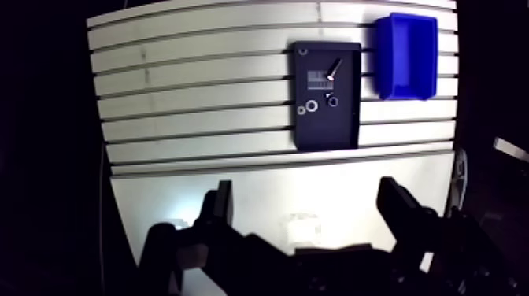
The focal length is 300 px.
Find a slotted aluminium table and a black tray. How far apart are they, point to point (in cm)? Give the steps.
Slotted aluminium table: at (197, 94), depth ≈ 57.4 cm
Black tray: at (327, 130), depth ≈ 59.1 cm
Difference in the image plane ≈ 26.3 cm
Depth difference = 59.1 - 57.4 = 1.7 cm
Distance = √(difference in the image plane² + depth difference²) = √(26.3² + 1.7²) = 26.4 cm
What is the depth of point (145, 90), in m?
0.572
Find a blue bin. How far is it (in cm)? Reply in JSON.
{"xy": [405, 56], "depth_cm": 54.4}
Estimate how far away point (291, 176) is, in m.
0.616
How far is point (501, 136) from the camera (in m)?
1.618
